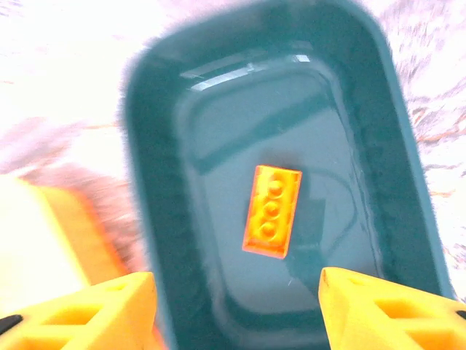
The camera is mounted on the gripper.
<question>What's the distance from the claw tips to the small orange plastic brick located at (275,187)?</question>
<answer>12.7 cm</answer>
